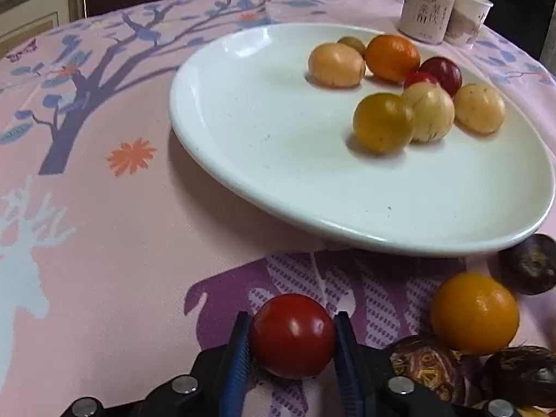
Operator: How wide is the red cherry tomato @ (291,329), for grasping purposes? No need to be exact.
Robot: ~3 centimeters
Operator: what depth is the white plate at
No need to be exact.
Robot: ~19 centimeters
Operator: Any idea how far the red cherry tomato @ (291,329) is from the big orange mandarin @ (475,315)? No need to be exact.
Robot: ~7 centimeters
